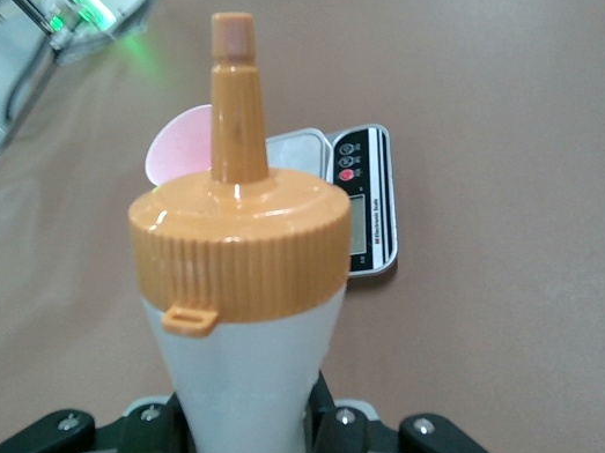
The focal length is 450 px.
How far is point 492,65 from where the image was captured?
1.340 feet

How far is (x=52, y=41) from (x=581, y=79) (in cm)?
86.0

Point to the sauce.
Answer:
(249,286)

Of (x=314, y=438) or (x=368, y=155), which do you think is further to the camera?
(x=368, y=155)

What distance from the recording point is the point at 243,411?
0.347 feet

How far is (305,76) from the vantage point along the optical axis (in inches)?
19.86

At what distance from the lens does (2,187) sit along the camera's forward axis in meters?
0.654

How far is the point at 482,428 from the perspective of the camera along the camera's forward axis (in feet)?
0.889

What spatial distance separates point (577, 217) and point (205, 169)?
0.260m

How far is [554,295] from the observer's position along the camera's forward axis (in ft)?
0.958

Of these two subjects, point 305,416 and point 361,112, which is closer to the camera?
point 305,416

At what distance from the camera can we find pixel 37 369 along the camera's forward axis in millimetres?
438

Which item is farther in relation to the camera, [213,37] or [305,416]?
[305,416]

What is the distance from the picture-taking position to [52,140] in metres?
0.668

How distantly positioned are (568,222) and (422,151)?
0.418 ft

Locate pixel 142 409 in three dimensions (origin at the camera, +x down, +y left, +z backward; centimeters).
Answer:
(4.8, 4.2, -11.7)

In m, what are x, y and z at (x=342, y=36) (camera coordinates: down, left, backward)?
(-0.221, -0.047, -0.516)

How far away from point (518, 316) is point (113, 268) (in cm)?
38.2
